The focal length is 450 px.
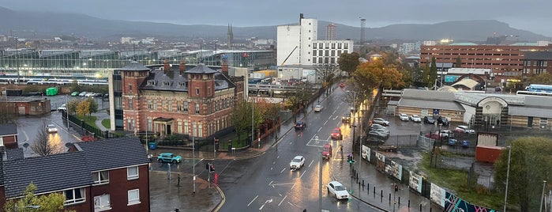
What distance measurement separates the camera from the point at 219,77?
219ft

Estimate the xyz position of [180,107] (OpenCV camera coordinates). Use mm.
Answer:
(-13211, 164, 61688)

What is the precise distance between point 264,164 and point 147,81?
963 inches

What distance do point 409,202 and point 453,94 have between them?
4894 centimetres

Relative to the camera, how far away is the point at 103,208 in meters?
30.0

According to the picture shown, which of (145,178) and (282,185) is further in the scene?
(282,185)

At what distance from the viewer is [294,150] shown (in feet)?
184

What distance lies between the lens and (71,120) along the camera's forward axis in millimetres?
75188

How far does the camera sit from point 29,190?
812 inches

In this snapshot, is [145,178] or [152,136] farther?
[152,136]

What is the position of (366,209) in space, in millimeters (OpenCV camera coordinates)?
(7315, 8301, 35938)

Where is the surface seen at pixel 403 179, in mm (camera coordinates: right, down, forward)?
(11944, 6820, 41656)

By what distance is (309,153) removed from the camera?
179ft

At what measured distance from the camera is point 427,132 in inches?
2574

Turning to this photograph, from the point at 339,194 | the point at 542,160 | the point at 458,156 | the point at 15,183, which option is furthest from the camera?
the point at 458,156

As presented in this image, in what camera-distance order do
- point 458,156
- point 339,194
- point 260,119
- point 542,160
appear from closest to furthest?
1. point 542,160
2. point 339,194
3. point 458,156
4. point 260,119

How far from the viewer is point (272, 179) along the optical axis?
44094mm

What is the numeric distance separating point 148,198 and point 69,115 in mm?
54196

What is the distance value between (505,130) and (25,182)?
64835mm

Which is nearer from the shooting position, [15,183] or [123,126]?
[15,183]

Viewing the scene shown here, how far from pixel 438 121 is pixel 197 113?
39.2 metres

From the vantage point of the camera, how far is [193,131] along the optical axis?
60406 mm

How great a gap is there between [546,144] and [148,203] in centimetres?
3026
